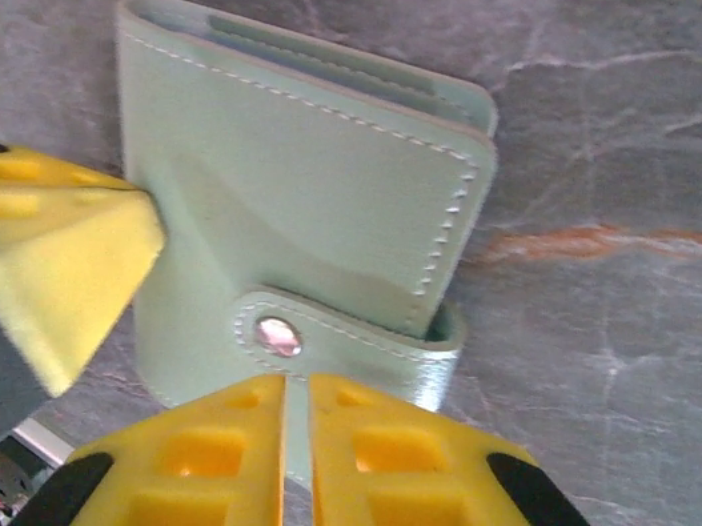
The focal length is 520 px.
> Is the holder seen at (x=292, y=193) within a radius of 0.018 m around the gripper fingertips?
No
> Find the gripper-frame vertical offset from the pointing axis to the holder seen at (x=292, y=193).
Up by 0.034 m
